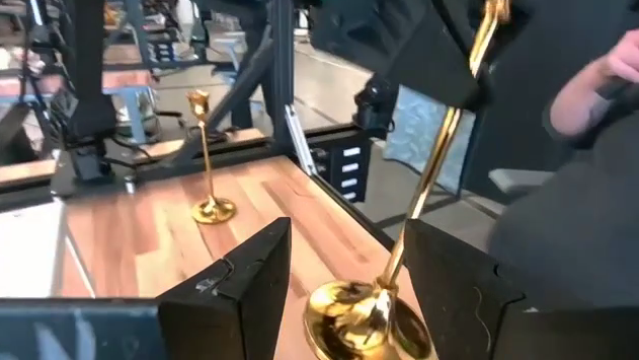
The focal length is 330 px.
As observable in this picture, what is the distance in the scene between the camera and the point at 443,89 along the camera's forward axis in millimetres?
126

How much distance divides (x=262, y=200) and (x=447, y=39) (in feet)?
1.595

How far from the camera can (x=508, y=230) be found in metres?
0.682

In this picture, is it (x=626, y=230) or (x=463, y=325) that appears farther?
(x=626, y=230)

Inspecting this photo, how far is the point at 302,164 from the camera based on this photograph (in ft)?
2.246

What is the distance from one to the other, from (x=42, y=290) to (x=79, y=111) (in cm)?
39.1

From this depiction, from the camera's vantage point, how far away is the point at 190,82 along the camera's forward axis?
10.757 feet

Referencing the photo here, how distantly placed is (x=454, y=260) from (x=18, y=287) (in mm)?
250

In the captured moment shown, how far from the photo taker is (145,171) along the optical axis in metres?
0.613

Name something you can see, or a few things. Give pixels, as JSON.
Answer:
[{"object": "tall brass candle stick holder", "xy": [431, 169]}]

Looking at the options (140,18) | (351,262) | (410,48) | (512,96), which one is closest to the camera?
(410,48)

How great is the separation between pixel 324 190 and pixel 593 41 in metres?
1.659

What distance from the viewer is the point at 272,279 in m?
0.079

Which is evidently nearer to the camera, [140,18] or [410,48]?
[410,48]

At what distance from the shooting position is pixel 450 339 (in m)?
0.077

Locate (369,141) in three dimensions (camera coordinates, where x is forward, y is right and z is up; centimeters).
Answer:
(85.4, 12.8, 10.0)

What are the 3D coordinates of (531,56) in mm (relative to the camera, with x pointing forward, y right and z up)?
(1714, 1115, 651)

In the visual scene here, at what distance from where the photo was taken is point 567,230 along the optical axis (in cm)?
56.3
